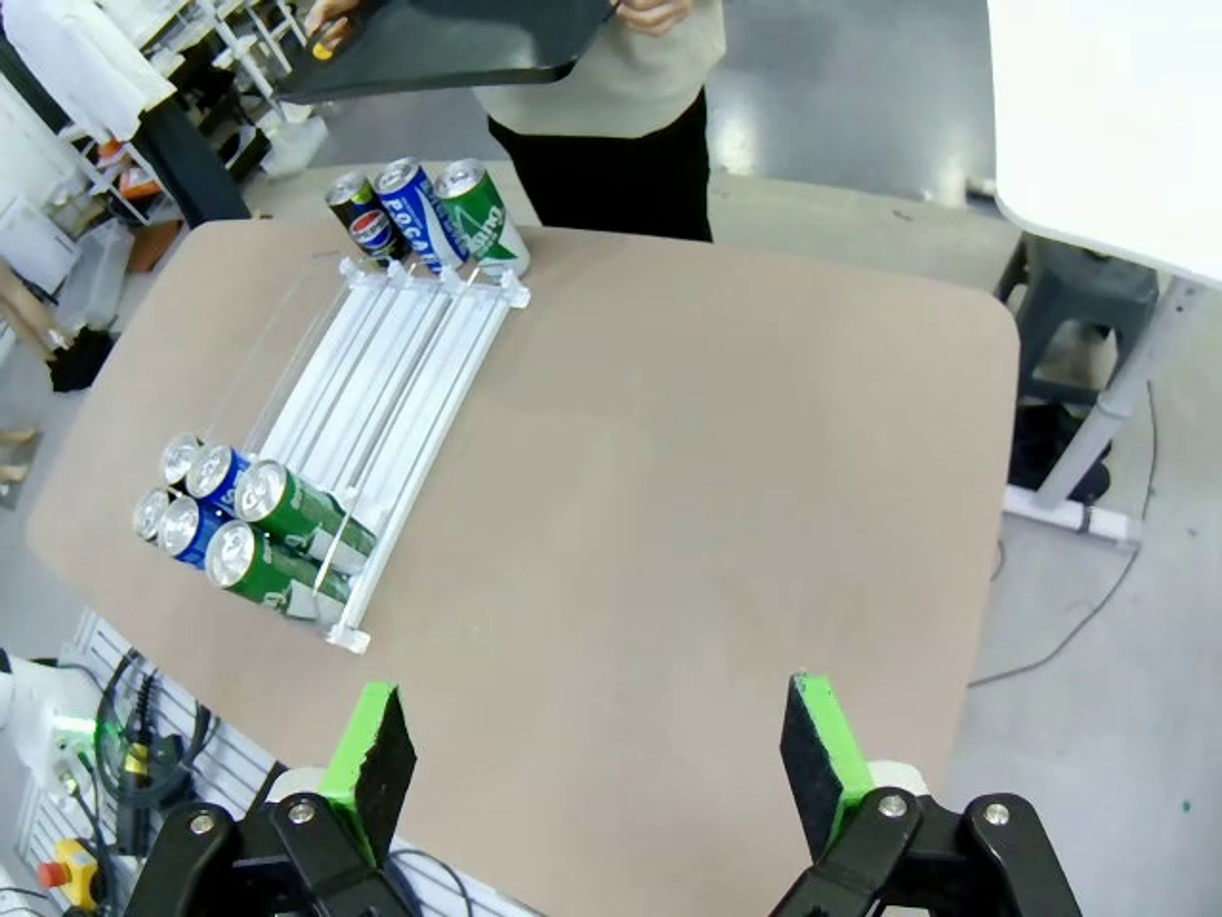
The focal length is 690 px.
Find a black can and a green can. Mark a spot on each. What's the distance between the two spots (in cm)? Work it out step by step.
Black can: pixel (354, 201), depth ≈ 65.4 cm
Green can: pixel (468, 195), depth ≈ 58.5 cm
Difference across the image ≈ 14.4 cm
Depth difference = 65.4 - 58.5 = 6.9 cm
Distance = √(difference across the image² + depth difference²) = √(14.4² + 6.9²) = 16.0 cm
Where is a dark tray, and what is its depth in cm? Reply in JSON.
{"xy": [489, 27], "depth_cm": 55.5}
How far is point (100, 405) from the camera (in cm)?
83.9
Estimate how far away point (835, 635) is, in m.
0.468
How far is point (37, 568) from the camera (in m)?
2.032
